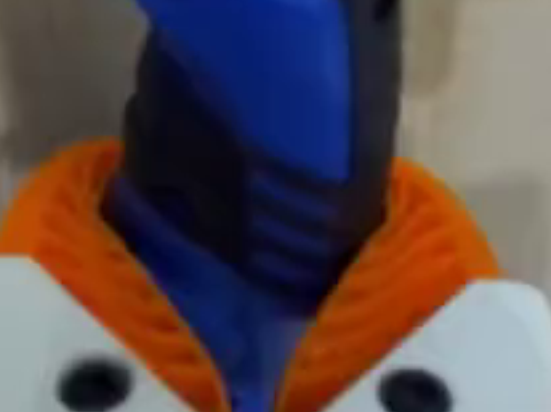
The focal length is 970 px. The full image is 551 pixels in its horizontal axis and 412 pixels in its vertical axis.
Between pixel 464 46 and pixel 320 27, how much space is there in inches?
2.80

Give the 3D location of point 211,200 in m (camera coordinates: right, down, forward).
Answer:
(-0.011, -0.001, 0.169)

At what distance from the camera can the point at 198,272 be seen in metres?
0.173

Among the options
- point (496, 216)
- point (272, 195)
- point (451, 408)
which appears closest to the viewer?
point (451, 408)

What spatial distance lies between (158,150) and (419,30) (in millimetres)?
78

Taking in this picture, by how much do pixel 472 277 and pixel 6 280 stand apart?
0.247 feet

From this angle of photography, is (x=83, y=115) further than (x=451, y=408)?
Yes

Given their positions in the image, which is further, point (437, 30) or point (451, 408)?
point (437, 30)

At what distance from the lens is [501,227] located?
0.829ft

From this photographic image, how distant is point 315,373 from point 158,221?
4.2 cm

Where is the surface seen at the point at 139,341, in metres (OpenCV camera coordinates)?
(-0.021, 0.020, 0.148)

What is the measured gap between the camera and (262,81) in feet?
0.517

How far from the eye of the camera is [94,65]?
0.203 meters

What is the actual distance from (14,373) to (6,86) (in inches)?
3.18

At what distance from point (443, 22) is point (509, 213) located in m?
0.058

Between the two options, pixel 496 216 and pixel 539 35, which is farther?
pixel 496 216

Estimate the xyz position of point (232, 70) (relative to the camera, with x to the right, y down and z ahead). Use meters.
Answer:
(-0.007, -0.022, 0.158)

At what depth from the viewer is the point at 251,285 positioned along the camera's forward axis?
0.173 metres

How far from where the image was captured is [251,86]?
6.23 inches

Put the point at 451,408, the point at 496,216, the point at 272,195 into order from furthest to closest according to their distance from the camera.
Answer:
the point at 496,216 → the point at 272,195 → the point at 451,408

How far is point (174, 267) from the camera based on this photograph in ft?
0.568

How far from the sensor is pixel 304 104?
0.157 m

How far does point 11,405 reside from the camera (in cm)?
13.4
